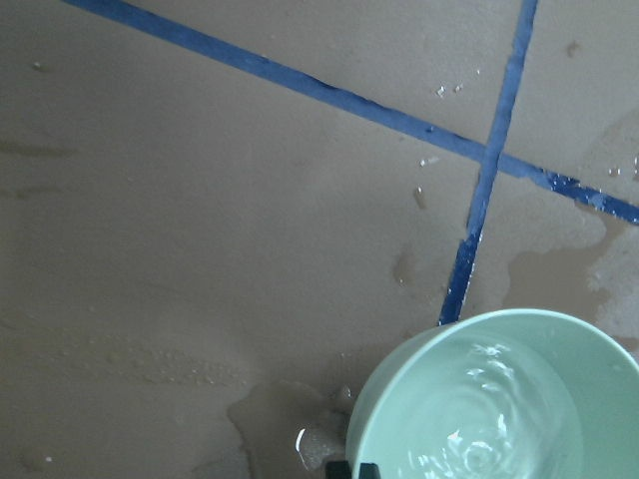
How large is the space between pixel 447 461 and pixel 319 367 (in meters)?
0.07

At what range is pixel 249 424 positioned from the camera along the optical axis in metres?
0.22

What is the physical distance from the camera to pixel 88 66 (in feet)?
0.67

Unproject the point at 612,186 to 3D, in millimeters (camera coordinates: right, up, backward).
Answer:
(165, 32, -262)

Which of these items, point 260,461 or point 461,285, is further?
point 461,285

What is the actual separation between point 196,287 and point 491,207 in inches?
6.14

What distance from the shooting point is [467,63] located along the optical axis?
24.4 centimetres

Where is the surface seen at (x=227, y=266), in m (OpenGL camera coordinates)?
(-0.043, -0.012, -0.216)

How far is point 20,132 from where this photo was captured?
199mm

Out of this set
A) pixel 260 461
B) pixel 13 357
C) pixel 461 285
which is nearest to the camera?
pixel 13 357

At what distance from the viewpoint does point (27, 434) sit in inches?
7.73

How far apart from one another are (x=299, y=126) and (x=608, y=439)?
196 millimetres

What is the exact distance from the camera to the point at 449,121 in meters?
0.24

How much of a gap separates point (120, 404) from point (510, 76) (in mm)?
253

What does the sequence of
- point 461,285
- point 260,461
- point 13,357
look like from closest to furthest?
point 13,357
point 260,461
point 461,285

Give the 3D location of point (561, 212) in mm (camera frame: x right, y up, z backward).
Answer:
(132, 17, -254)

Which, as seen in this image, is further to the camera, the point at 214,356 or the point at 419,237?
the point at 419,237

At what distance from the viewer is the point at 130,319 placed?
0.677ft

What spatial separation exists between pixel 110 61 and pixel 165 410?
0.16 meters

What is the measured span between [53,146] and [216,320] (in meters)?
0.10

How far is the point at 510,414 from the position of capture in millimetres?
215

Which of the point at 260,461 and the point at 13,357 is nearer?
the point at 13,357

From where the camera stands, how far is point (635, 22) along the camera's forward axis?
0.27 metres
